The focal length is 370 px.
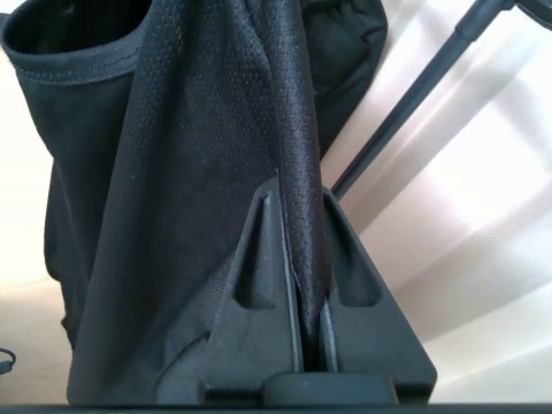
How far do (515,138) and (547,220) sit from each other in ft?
0.41

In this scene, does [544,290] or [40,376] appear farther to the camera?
[40,376]

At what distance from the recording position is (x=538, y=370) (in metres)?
0.57

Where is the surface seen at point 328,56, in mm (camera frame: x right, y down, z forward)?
(87, -251, 621)

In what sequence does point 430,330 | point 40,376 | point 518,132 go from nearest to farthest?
1. point 518,132
2. point 430,330
3. point 40,376

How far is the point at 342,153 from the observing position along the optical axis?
2.628 feet

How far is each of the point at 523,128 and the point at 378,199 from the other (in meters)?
0.27

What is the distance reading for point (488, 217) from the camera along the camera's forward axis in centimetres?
60.7

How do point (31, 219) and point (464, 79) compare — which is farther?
point (31, 219)

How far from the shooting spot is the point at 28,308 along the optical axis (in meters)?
0.99

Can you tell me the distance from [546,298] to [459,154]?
0.781 feet

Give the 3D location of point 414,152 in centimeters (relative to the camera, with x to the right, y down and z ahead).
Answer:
(23.9, -9.5, 64.7)

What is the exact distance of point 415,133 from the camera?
0.65 metres

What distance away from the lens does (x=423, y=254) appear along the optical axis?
70.9 cm

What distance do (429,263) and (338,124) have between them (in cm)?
32.0

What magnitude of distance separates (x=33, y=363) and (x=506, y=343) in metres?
1.07

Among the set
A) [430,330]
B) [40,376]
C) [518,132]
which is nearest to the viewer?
[518,132]

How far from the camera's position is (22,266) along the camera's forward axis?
1044 mm

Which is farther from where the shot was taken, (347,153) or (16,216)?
(16,216)

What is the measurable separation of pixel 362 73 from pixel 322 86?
0.07m

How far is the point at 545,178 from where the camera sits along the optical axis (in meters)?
0.53

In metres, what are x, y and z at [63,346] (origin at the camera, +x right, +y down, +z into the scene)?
(-0.579, 0.382, 0.984)

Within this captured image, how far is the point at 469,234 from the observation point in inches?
25.06
